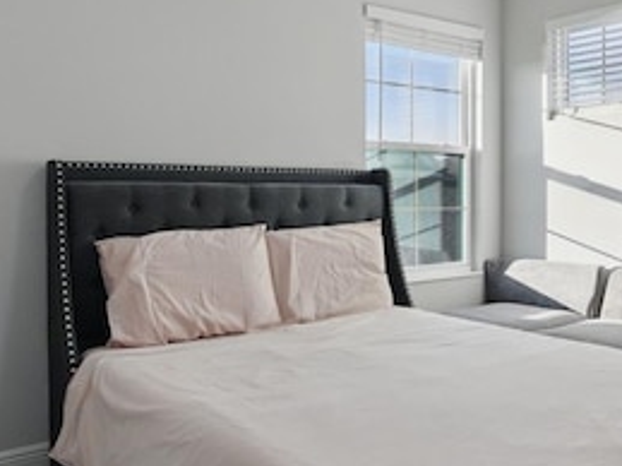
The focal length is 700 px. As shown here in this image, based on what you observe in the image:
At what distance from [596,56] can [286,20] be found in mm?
1812

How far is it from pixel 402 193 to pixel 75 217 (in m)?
1.97

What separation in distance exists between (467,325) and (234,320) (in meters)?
0.91

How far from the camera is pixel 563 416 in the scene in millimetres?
1682

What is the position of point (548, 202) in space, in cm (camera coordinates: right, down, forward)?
(147, -19, 414)

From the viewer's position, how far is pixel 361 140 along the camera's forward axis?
3779mm

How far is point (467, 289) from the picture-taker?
14.1 ft

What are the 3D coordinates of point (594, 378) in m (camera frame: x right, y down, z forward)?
(0.83, 0.42, 1.98)

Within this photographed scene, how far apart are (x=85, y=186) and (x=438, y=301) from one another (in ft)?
7.21

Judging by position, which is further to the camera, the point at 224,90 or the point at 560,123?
the point at 560,123

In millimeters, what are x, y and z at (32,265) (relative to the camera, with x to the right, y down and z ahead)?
(-1063, 117, 2896)

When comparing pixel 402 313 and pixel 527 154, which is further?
pixel 527 154

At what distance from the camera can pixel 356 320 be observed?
2.93 metres

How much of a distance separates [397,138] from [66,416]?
233cm

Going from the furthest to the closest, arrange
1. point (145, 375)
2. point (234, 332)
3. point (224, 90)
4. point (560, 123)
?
point (560, 123), point (224, 90), point (234, 332), point (145, 375)

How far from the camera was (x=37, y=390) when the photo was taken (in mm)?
2942

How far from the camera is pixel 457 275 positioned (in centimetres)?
428

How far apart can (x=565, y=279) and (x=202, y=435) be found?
2692 mm

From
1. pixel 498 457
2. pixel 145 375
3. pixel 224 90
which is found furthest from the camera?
pixel 224 90

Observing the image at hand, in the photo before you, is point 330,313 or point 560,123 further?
point 560,123

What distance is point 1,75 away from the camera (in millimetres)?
2781

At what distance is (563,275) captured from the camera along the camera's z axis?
3.86 meters

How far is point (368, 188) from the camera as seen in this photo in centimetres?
363
